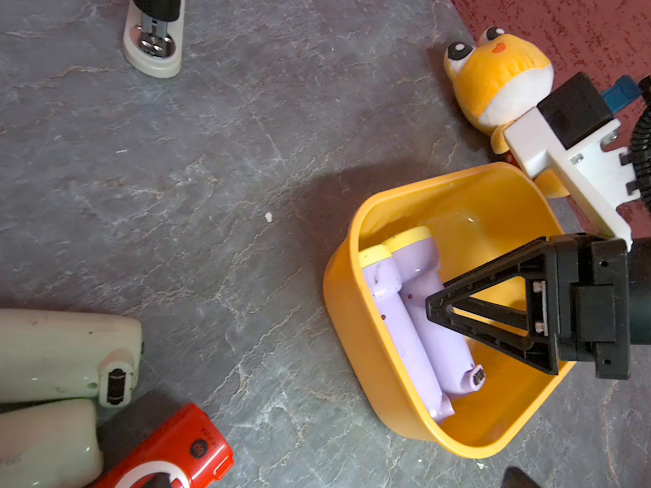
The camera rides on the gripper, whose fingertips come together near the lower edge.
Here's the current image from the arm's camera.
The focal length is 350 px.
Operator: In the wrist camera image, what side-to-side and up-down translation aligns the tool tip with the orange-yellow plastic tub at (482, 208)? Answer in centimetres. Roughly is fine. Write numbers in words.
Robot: Right: fifteen centimetres, up: zero centimetres.
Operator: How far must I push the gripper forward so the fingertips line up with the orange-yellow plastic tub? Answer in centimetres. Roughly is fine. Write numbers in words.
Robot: Twenty-eight centimetres.
